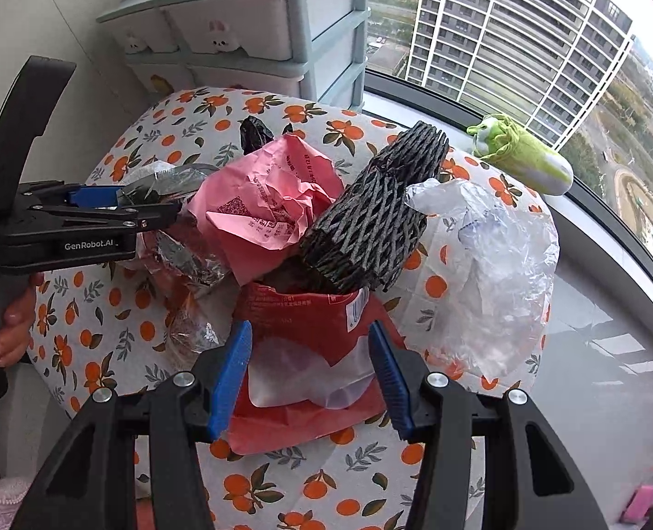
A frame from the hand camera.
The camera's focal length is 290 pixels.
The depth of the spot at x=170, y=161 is 30.2cm.
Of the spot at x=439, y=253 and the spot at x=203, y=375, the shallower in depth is the spot at x=203, y=375.
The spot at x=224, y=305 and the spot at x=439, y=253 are 21.0cm apart.
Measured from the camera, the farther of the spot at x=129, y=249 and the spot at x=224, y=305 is the spot at x=224, y=305.
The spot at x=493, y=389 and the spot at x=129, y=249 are 31.4cm apart.
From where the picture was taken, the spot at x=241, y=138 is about 25.7cm away.
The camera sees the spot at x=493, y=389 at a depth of 22.2cm.
